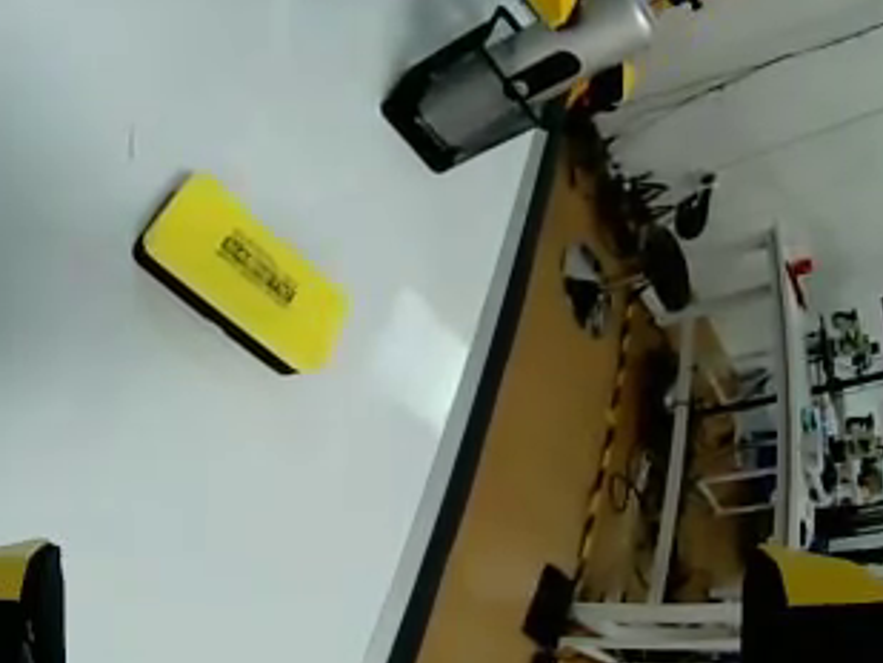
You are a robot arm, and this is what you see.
How long is the eraser at (241, 272) from one end to the other? Answer: Estimated 0.116 metres.
The eraser at (241, 272) — depth? Answer: It's roughly 0.289 metres from the lens.
